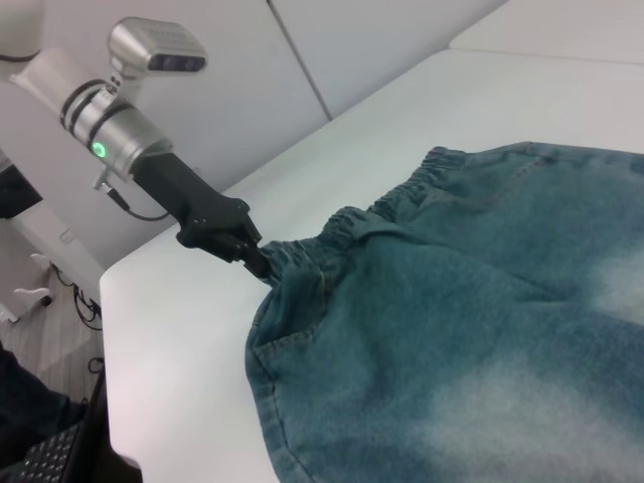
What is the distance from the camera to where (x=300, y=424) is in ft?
1.407

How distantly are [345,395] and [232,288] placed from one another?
0.238 metres

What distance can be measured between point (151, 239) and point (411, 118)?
0.405m

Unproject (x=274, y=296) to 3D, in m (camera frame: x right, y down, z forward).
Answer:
(-0.049, 0.048, 0.542)

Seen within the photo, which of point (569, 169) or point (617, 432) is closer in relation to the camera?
point (617, 432)

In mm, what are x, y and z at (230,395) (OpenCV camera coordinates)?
(-78, 123, 490)

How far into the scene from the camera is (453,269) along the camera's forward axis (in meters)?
0.474

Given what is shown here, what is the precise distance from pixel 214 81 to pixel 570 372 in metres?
0.613

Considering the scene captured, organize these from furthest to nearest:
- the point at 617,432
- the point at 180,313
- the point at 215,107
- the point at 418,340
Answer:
the point at 215,107 > the point at 180,313 > the point at 418,340 > the point at 617,432

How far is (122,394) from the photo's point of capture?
0.576 m

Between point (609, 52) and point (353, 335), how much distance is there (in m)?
0.416

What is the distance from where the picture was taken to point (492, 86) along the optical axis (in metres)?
0.718

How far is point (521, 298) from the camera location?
42.2 centimetres

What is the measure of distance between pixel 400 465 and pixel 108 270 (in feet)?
1.981

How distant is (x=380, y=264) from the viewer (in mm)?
530

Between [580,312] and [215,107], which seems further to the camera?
[215,107]

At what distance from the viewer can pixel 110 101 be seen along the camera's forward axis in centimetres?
50.9

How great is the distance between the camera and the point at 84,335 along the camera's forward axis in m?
2.126

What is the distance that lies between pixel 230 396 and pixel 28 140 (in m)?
0.471

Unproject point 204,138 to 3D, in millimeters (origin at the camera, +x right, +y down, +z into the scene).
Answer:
(-171, -145, 843)

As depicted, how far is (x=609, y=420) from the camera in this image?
33.2cm

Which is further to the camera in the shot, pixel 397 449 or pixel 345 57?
pixel 345 57

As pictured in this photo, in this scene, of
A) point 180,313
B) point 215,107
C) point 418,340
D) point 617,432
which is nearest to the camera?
point 617,432
